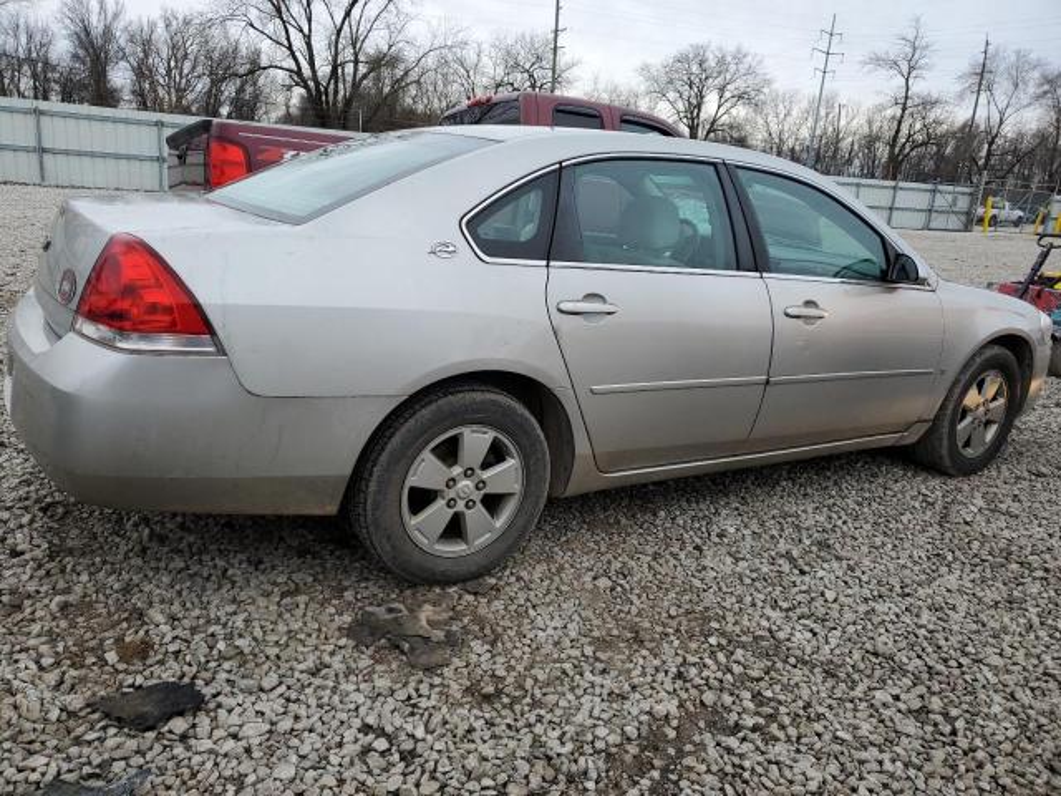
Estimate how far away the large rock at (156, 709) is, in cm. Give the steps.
Opposite edges: (106, 718), (201, 692)
Physical size ≈ 25.0 cm
Size in pixels = √((201 − 106)² + (718 − 692)²) = 98 px
Focal length ≈ 810 px
Depth = focal length × physical size ÷ size in pixels = 810 × 25.0 ÷ 98 = 206.6 cm
